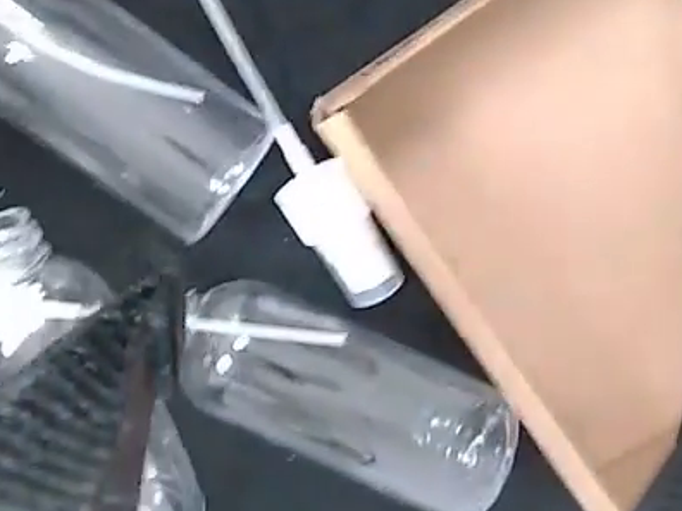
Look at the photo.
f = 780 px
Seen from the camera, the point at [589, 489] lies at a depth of 20.3 centimetres.
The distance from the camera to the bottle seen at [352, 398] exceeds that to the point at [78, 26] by 3.6 centimetres.
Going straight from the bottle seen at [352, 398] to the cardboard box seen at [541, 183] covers 8.4 centimetres.
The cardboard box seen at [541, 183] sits 23.6 centimetres from the camera.
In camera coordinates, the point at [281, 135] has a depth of 21.6 centimetres.
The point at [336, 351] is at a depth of 22.0 centimetres.
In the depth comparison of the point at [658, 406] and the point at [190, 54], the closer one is the point at [190, 54].
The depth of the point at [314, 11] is 21.8 centimetres.
